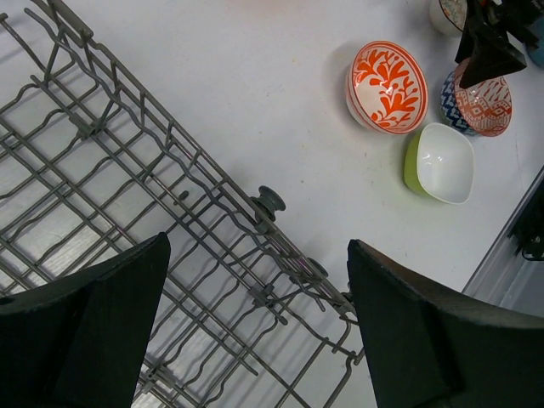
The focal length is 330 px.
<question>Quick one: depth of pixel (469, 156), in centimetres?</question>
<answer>Approximately 45.1 cm</answer>
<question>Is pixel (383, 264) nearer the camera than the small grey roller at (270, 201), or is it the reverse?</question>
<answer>Pixel (383, 264)</answer>
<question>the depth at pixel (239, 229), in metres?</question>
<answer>Approximately 0.361 m</answer>
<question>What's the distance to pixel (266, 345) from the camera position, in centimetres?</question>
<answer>Approximately 35.9 cm</answer>
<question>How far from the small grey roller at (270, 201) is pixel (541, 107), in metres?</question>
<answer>Approximately 0.625 m</answer>
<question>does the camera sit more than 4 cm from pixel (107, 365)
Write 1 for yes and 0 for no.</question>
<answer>1</answer>
